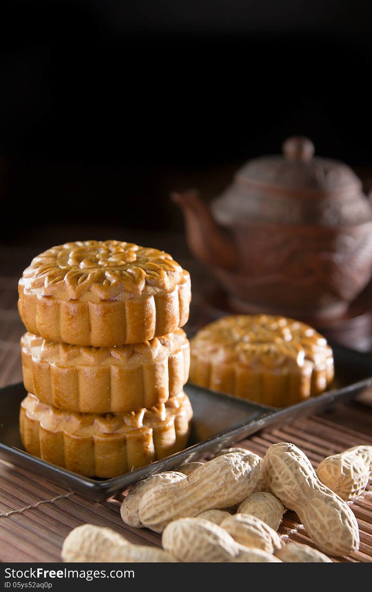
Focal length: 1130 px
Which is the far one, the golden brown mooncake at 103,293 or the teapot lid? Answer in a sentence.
The teapot lid, it's more distant.
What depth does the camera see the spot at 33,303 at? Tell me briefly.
Estimated at 43.5cm.
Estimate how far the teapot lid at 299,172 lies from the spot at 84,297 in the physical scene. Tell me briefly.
Approximately 21.9cm.
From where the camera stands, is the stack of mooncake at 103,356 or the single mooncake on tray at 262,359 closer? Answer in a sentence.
The stack of mooncake is closer.
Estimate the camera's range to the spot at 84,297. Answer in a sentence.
I'd say 42.8cm.
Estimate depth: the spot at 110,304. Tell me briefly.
42.5cm from the camera.
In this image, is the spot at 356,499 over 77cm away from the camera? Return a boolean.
False
